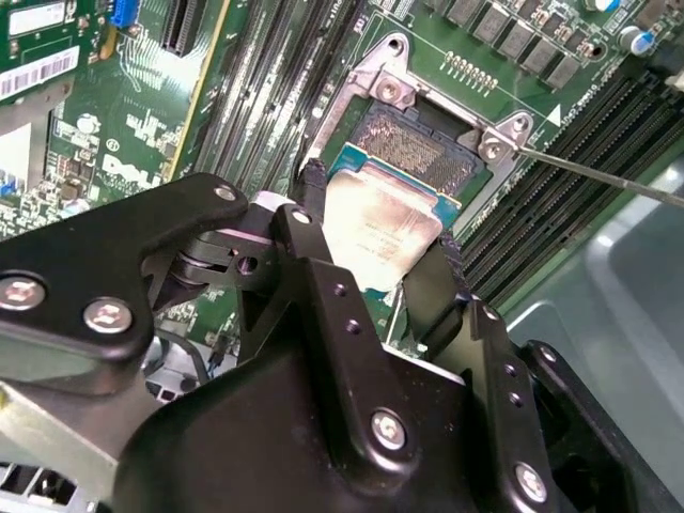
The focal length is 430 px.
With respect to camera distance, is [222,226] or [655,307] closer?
[222,226]

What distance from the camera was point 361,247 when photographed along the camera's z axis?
0.494 feet

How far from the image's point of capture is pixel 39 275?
0.061m

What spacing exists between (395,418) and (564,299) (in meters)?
0.158

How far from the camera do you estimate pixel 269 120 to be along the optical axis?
163mm

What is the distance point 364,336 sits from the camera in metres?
0.077

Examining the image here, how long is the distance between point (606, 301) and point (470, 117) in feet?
0.310

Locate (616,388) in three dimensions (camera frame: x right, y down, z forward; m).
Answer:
(0.100, 0.049, 0.153)

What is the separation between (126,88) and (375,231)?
0.110m

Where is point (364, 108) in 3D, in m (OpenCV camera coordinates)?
(0.009, -0.055, 0.160)

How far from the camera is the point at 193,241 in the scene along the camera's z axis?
0.314 feet

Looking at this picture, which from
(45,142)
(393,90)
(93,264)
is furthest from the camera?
(45,142)

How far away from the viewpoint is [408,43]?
0.146m

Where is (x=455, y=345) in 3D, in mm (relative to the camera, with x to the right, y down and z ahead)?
(31, 24, 112)

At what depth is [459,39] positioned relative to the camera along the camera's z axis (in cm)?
14.4

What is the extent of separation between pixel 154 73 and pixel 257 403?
141mm

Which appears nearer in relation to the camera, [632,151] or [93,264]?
[93,264]

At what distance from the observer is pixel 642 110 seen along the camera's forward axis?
15.3cm

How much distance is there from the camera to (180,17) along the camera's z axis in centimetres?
13.7

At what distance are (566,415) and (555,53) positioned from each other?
11.6 cm

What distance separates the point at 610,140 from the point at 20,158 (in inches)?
9.24

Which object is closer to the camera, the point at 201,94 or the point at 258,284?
the point at 258,284

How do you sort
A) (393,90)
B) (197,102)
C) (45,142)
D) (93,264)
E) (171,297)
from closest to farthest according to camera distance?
(93,264) < (171,297) < (197,102) < (393,90) < (45,142)
